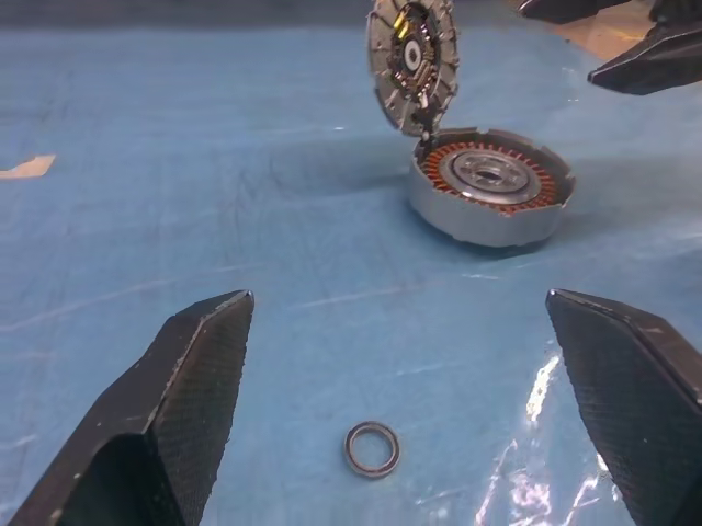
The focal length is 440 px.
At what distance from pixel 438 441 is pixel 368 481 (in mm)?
30

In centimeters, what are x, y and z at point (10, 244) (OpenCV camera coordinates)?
(-17.4, -1.1, 21.4)

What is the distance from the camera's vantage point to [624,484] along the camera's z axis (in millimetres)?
76

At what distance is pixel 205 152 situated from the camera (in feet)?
0.962

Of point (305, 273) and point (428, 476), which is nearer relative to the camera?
point (428, 476)

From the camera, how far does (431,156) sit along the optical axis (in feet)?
0.877

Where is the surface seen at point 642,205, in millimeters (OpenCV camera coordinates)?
(195, -42, 289)

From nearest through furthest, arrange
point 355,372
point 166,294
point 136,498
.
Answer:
point 136,498
point 355,372
point 166,294

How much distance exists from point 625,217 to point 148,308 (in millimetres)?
285

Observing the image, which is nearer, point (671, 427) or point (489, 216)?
point (671, 427)

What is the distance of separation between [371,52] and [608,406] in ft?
0.656

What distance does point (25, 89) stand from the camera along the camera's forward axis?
13.32 inches

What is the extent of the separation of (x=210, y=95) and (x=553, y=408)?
338 mm

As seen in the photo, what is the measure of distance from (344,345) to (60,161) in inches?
8.92

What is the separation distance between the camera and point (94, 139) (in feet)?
0.964

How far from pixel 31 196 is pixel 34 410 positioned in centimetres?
14.7

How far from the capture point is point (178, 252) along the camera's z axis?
221mm

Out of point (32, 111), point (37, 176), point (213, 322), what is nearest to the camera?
point (213, 322)

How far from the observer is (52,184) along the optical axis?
25.4 cm

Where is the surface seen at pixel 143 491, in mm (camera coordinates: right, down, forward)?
(-31, 33, 62)

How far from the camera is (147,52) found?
0.414 metres

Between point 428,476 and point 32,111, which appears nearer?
point 428,476

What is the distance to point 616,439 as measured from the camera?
78 millimetres
